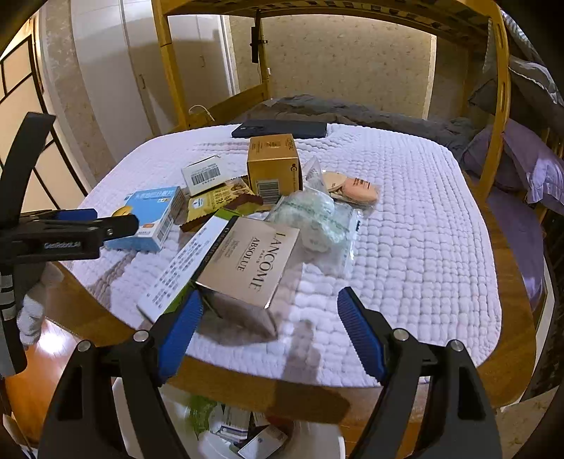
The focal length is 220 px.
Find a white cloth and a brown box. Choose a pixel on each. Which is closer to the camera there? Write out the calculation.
White cloth: pixel (423, 268), depth ≈ 15.6 cm
Brown box: pixel (273, 161), depth ≈ 17.7 cm
Comparison: 15.6 < 17.7
Answer: white cloth
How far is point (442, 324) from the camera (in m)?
0.120
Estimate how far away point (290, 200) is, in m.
0.172
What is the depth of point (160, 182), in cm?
28.5
